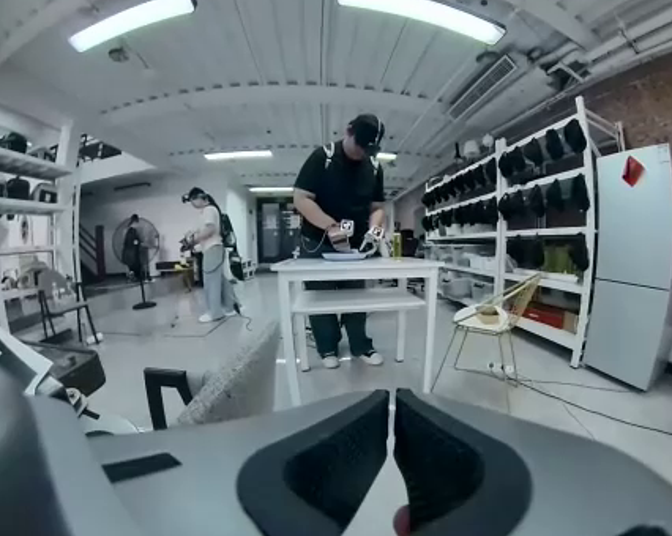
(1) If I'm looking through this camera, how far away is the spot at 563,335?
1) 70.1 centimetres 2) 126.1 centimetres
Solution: 2
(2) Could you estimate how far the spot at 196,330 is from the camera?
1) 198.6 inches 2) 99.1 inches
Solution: 2
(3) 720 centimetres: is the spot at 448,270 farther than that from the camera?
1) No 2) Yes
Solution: 1
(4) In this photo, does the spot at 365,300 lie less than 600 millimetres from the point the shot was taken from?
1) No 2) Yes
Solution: 1
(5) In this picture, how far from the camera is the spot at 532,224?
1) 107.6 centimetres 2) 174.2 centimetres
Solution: 2
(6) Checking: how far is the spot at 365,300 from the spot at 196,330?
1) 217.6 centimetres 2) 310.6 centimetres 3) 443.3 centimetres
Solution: 1
